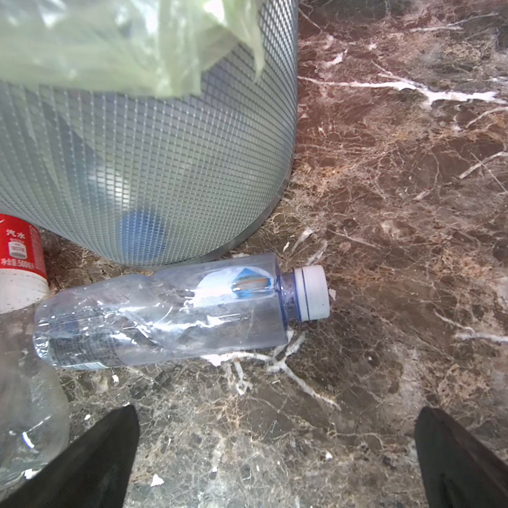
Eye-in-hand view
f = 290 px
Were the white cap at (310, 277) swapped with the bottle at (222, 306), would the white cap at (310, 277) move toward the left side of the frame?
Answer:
yes
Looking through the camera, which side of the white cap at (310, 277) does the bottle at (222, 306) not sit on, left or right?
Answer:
right
